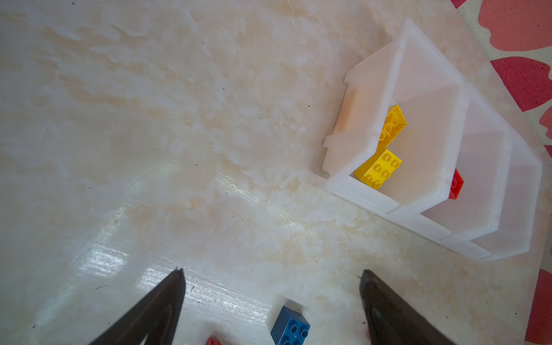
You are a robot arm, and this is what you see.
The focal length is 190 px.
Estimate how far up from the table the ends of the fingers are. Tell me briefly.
I'd estimate 0.125 meters.
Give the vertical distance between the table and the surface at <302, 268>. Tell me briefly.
Its height is 0.000 meters.
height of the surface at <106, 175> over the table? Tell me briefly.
Its height is 0.000 meters.
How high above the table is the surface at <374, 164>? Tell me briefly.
Its height is 0.032 meters.
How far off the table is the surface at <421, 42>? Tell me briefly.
Its height is 0.078 meters.
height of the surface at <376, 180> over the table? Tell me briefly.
Its height is 0.026 meters.
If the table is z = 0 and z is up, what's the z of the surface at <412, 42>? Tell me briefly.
It's 0.074 meters up.
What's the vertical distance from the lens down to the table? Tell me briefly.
The camera is at 0.213 meters.
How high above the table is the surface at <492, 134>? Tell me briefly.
It's 0.069 meters up.
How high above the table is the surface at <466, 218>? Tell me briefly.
Its height is 0.057 meters.
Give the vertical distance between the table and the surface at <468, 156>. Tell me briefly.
It's 0.046 meters up.
